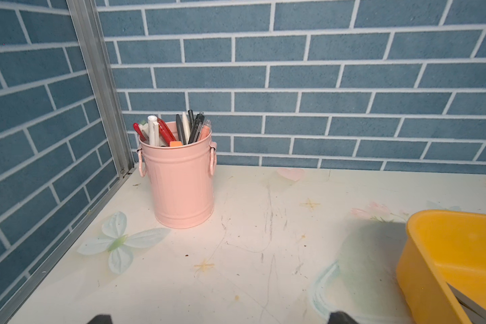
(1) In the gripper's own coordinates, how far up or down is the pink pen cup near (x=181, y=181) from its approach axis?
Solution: 1.5 in down
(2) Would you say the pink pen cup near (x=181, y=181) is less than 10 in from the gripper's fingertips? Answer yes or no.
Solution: yes
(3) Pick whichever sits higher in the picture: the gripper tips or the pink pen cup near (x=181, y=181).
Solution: the pink pen cup near (x=181, y=181)
